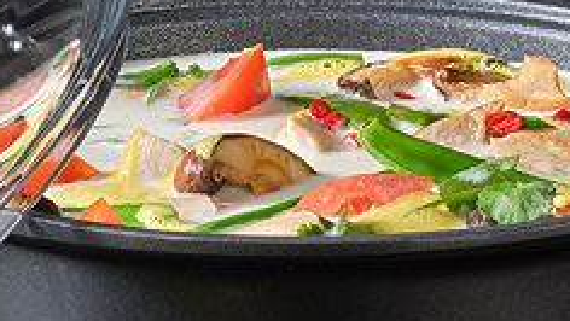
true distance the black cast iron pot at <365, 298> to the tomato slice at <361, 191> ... 115 millimeters
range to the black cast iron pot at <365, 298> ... 983 millimeters
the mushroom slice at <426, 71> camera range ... 1222 millimeters
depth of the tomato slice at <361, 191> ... 1094 millimeters
